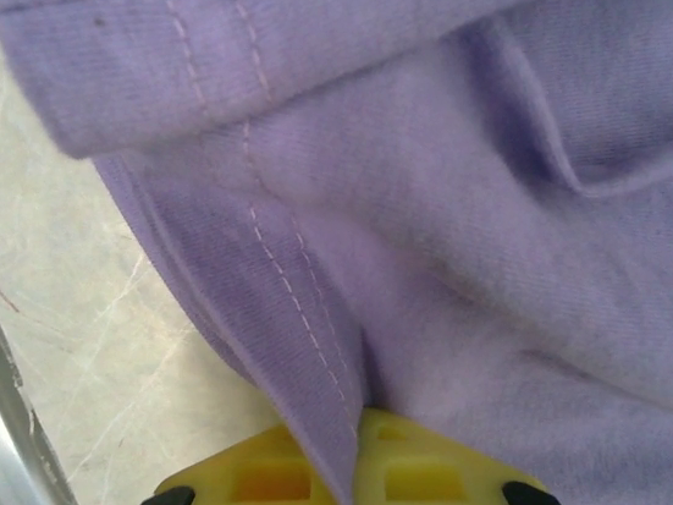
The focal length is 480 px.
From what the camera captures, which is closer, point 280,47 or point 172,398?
point 280,47

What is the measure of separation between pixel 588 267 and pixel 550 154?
2.0 centimetres

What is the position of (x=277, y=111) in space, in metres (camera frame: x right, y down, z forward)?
(-0.008, -0.019, 0.066)

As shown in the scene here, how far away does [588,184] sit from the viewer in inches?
3.08

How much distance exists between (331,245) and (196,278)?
0.023 meters

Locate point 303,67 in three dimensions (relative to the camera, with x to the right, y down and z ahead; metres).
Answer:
(-0.004, -0.024, 0.063)

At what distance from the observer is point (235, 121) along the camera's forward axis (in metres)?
0.064

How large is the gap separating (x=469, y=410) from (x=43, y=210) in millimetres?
83

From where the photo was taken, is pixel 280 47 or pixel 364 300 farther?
pixel 364 300

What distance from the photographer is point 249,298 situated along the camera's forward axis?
2.64 inches

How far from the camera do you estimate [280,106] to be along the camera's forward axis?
66mm

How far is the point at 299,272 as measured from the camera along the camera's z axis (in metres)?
0.073

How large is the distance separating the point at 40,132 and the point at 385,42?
5.6 cm

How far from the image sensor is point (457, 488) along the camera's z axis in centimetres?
6.7

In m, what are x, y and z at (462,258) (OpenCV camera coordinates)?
(0.020, 0.001, 0.074)

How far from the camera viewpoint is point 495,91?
0.244 ft

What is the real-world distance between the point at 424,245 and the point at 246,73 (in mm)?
36

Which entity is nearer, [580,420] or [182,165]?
[182,165]

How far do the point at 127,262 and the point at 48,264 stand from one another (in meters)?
0.014

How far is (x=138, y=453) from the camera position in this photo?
9.5 cm

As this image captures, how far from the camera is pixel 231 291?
6.6cm
